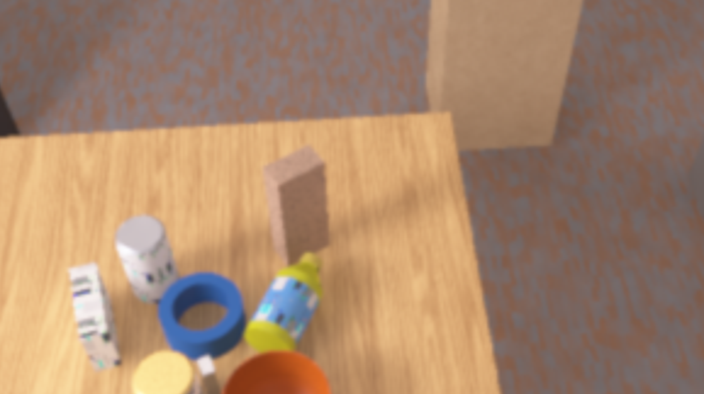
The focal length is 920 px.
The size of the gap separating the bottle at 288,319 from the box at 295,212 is 1.8cm.
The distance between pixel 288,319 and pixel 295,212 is 14.7cm.
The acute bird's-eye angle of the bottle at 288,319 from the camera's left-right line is 68 deg.
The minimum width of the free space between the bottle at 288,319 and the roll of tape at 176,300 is 1.4cm.
